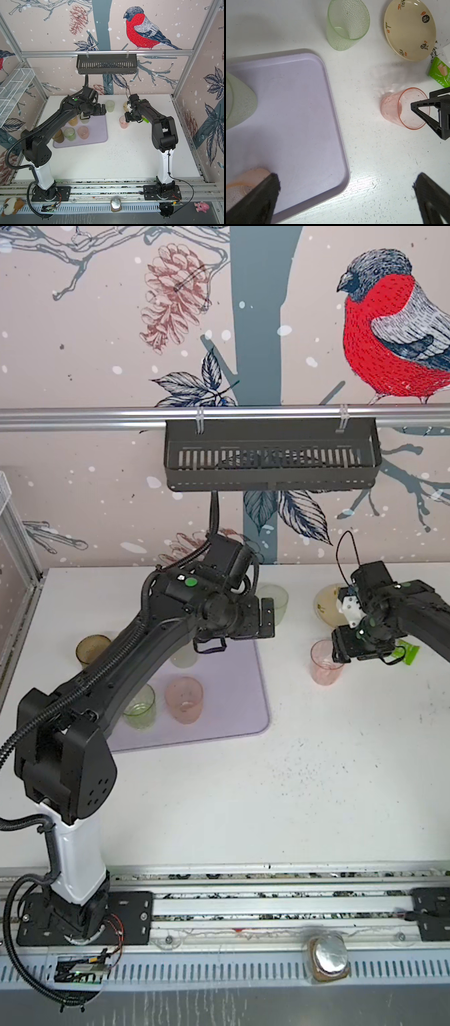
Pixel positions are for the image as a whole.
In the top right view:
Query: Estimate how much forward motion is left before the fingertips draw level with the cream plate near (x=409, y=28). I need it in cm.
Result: 33.0 centimetres
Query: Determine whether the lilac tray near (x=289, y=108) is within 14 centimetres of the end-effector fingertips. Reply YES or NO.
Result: NO
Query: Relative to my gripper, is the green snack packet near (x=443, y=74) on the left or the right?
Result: right
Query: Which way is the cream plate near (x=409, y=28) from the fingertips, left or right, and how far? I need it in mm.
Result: 166 millimetres right
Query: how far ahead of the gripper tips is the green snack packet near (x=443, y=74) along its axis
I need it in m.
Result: 0.283 metres
